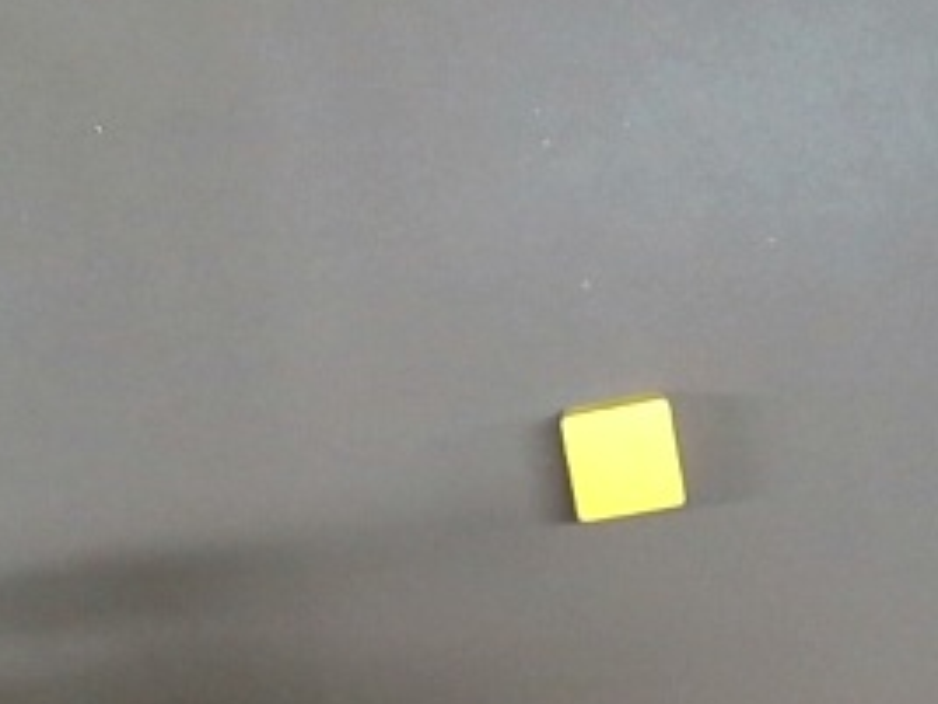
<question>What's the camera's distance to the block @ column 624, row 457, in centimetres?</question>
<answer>Approximately 62.7 centimetres.</answer>
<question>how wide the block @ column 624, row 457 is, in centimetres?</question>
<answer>5.2 centimetres, roughly.</answer>
